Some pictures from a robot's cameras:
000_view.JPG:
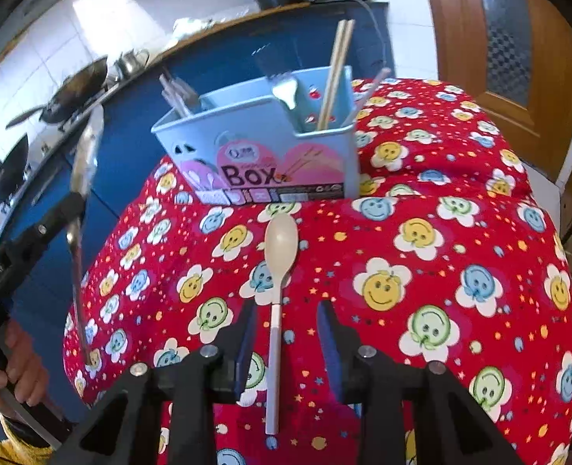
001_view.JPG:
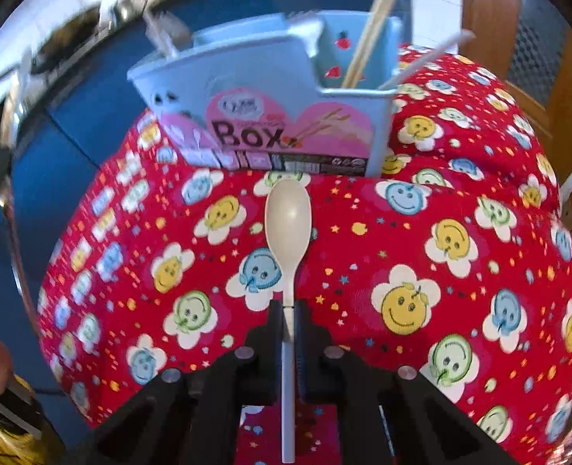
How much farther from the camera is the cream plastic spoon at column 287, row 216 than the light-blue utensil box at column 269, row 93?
roughly 0.030 m
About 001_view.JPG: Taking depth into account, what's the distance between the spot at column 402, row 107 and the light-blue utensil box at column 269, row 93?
roughly 0.143 m
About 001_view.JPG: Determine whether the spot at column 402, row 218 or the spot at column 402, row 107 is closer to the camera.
the spot at column 402, row 218
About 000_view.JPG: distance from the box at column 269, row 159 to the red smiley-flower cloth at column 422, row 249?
roughly 0.140 m
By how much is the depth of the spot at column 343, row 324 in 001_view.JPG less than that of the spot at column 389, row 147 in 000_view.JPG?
0.113 m
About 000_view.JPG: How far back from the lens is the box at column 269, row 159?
roughly 0.194 m
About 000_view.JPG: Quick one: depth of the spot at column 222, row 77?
roughly 0.631 m
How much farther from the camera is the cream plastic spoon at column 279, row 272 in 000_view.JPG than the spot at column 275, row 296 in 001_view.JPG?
0.043 m
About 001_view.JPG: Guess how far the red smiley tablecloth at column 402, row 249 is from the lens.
roughly 0.130 m
